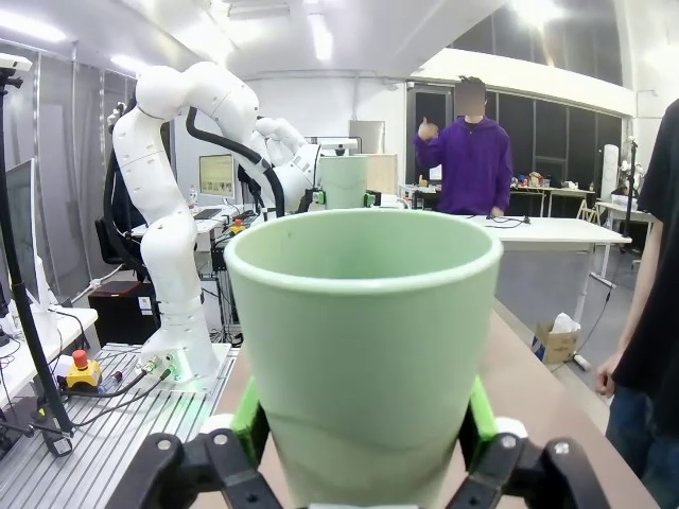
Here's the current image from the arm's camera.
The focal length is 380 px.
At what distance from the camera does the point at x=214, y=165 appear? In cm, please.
302.3 centimetres

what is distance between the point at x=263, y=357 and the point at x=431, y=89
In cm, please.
658.6 centimetres

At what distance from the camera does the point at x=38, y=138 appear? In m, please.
2.446 metres

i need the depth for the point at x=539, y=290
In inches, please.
140.4 inches

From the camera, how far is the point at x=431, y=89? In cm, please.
574.2 centimetres

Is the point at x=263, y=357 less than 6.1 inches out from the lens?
Yes

